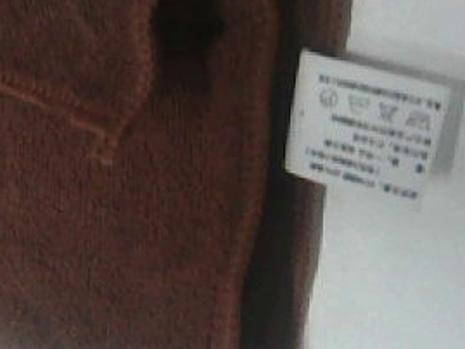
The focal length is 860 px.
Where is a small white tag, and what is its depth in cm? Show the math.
Location: (375, 132)
Endpoints: (293, 111), (434, 147)
Span in pixels = √((434 − 293)² + (147 − 111)²) = 146 px
Actual span ≈ 2.9 cm
Distance = focal length × actual span ÷ span in pixels = 860 × 2.9 ÷ 146 = 17.1 cm
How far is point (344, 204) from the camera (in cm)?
18.0
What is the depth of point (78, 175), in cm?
19.7
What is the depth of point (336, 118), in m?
0.175
